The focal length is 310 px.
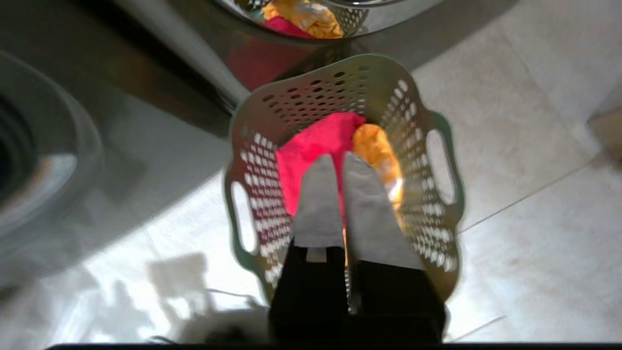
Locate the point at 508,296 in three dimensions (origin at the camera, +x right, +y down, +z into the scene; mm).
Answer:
(438, 272, 704)

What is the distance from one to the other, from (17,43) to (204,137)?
324 millimetres

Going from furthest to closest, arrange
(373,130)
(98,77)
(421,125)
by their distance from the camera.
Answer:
(373,130), (421,125), (98,77)

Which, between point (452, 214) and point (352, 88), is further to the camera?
point (352, 88)

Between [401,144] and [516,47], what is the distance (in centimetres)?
43.3

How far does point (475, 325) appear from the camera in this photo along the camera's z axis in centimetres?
70.7

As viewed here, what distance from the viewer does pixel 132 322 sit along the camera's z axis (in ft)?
2.581

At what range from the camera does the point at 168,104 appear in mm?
461

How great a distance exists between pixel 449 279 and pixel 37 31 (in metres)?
0.525

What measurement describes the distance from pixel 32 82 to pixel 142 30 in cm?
12.6

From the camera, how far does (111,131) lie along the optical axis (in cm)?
43.0

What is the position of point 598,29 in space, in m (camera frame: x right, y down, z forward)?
(0.658, -0.334, 0.727)

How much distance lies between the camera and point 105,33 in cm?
32.0

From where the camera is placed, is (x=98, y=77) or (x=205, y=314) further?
(x=205, y=314)

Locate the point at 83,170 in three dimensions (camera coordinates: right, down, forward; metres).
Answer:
(-0.351, -0.007, 0.484)

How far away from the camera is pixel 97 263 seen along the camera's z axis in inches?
32.14

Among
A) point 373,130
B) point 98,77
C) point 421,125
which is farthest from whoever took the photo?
point 373,130

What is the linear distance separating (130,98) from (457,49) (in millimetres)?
722

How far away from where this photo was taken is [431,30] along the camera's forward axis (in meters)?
0.587

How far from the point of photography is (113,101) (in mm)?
389

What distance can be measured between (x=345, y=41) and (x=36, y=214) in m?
0.567

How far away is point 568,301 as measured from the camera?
2.251 ft
